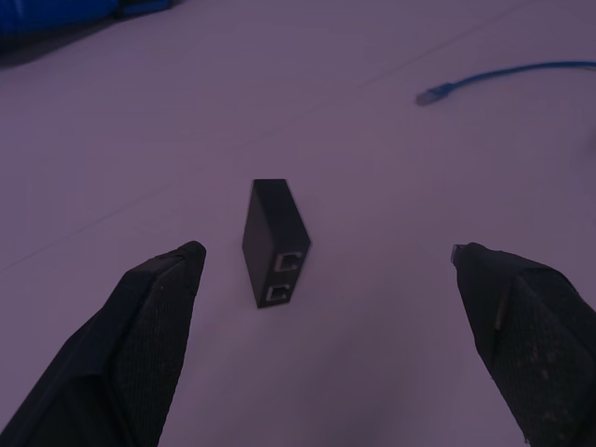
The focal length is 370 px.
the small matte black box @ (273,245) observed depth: 15.9 centimeters.
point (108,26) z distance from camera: 39.4 centimeters.
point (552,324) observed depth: 6.2 centimeters.
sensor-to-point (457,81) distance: 34.7 centimeters.
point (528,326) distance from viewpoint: 6.8 centimeters.
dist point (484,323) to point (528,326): 1.5 centimeters.
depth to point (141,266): 8.0 centimeters.
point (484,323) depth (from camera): 8.3 centimeters.
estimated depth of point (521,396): 7.0 centimeters.
